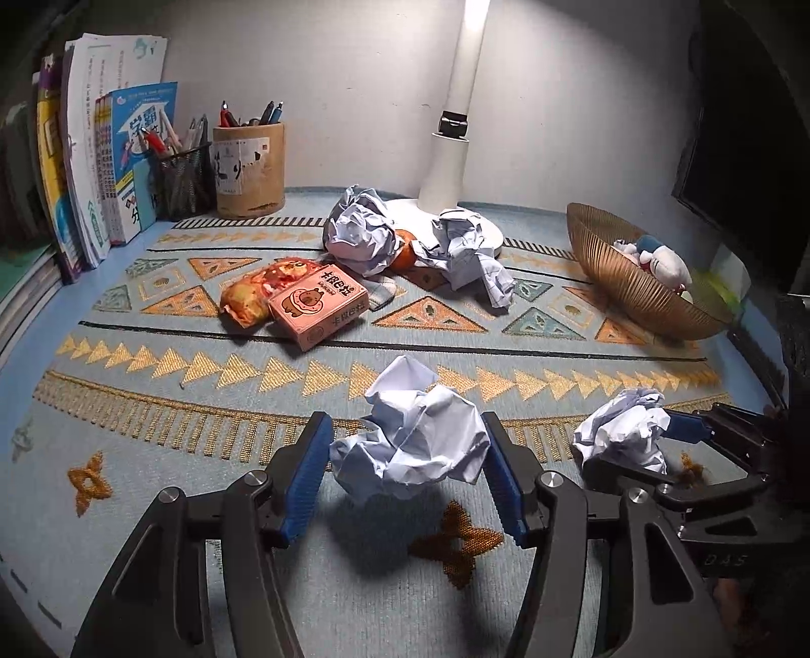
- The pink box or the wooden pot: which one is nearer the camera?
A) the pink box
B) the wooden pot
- A) the pink box
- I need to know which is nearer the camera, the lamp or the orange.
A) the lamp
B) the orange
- B) the orange
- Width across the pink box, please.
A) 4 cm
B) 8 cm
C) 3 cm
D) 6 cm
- D) 6 cm
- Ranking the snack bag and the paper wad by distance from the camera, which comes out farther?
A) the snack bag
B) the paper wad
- A) the snack bag
